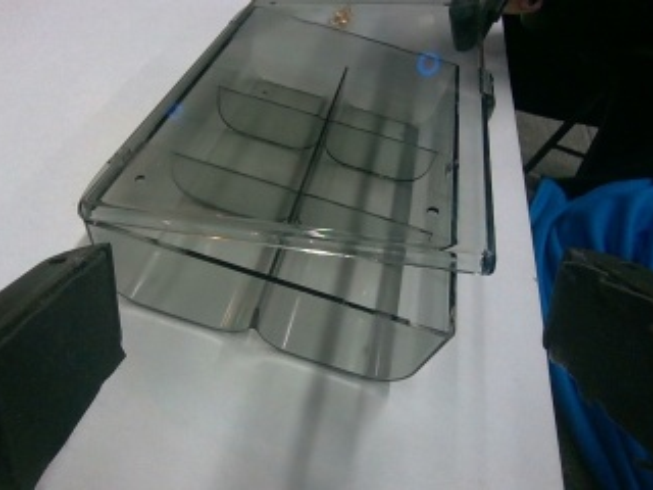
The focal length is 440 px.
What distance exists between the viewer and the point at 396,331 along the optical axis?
14.3 centimetres

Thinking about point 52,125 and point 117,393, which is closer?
point 117,393

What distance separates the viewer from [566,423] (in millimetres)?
208

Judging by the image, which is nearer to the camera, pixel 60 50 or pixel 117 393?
pixel 117 393

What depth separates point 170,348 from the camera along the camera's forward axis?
0.161 m

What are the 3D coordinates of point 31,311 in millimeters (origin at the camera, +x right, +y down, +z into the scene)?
(-44, 10, 62)

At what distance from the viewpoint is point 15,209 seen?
0.600 feet

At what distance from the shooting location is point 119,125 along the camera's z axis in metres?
0.231

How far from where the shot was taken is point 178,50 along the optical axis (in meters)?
0.290

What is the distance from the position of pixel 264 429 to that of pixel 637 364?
11.5cm

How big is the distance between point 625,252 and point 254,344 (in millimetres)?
194

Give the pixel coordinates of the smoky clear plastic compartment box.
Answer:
(296,194)

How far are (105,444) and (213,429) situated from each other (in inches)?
1.35

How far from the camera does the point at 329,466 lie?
0.149 meters

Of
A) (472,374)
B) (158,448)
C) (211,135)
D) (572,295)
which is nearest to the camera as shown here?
(572,295)

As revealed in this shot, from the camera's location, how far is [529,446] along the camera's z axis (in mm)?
171

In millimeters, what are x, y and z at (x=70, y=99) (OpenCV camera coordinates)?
(-143, -82, 236)

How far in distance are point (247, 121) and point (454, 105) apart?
0.112 metres
